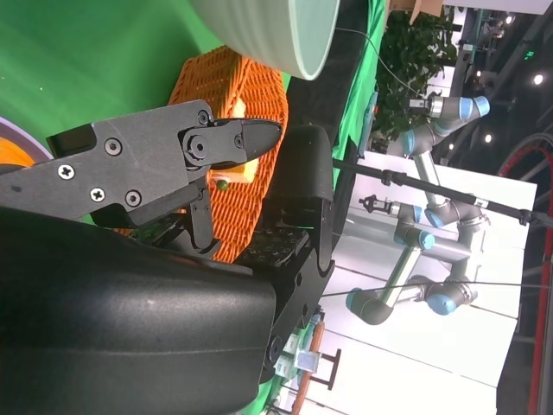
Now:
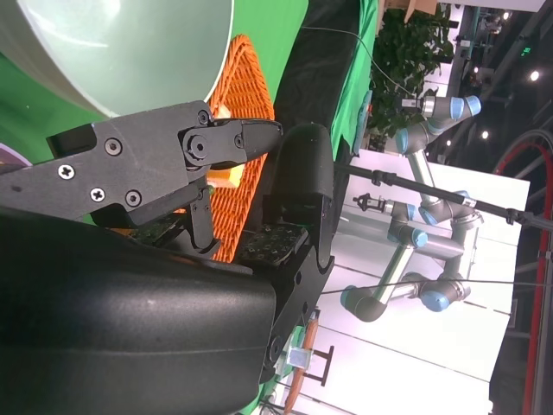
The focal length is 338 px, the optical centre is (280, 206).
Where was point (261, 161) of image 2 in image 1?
[274, 156]
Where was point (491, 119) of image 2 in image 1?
[494, 123]
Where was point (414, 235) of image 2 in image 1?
[421, 237]
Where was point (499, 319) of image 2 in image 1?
[506, 323]
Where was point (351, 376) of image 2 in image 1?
[356, 380]
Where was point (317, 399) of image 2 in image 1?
[321, 403]
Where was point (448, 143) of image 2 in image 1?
[451, 146]
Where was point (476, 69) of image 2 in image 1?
[479, 73]
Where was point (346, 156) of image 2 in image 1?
[353, 157]
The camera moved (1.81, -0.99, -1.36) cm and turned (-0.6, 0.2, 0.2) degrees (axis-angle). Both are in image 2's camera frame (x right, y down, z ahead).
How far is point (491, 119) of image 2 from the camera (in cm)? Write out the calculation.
Match in image 1: (494, 123)
Lens distortion: small
With the camera's turn undone = (494, 123) rotated by (0.6, -0.2, -0.2) degrees = (493, 119)
Shift in x = 493 − 491 = 2 px, too small to triangulate
Estimated depth ≈ 435.8 cm
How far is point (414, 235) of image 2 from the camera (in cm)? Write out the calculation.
Match in image 1: (421, 237)
Lens distortion: small
With the camera's turn undone = (421, 237) rotated by (0.6, -0.2, -0.2) degrees = (420, 233)
Shift in x = 420 − 414 = 6 px, too small to triangulate
Estimated depth ≈ 137.4 cm
